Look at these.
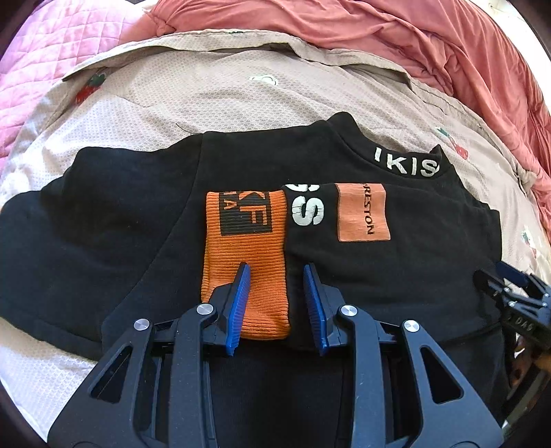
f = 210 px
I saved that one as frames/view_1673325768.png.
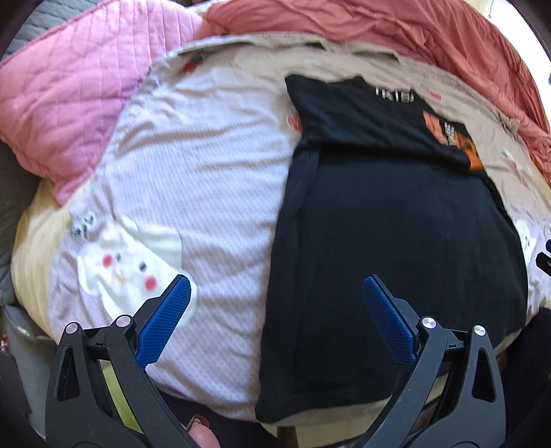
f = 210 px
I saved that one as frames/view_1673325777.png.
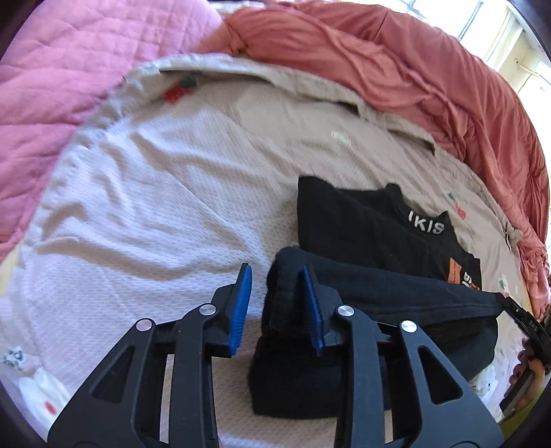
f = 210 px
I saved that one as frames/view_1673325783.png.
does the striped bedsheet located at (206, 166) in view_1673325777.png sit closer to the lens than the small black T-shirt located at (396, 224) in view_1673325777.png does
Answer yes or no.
No.
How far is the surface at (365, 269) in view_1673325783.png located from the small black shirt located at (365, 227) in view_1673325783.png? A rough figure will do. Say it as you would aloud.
Eighty millimetres.
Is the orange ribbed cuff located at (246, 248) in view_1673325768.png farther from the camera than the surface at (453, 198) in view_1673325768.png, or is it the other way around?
The surface at (453, 198) in view_1673325768.png.
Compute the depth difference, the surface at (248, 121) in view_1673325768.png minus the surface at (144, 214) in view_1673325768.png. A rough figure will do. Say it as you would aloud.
Sixty-six millimetres.
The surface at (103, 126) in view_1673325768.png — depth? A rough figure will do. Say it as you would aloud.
One hundred forty-nine millimetres.
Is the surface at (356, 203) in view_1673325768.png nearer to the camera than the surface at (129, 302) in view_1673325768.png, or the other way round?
The surface at (129, 302) in view_1673325768.png.
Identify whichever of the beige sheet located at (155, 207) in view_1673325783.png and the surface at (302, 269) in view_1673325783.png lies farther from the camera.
The beige sheet located at (155, 207) in view_1673325783.png.
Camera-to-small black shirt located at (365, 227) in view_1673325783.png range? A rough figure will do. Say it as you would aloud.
One hundred ninety-six millimetres.
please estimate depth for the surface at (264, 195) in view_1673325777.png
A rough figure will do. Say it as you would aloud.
Two hundred six millimetres.
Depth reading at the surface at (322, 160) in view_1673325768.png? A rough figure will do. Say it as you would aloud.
One hundred fifty-two millimetres.
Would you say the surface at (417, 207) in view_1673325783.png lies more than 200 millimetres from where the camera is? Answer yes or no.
Yes.
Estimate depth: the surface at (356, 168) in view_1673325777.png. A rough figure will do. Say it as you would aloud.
Two hundred twenty millimetres.
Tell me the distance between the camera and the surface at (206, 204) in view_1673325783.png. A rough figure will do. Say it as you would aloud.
One hundred ninety-two millimetres.
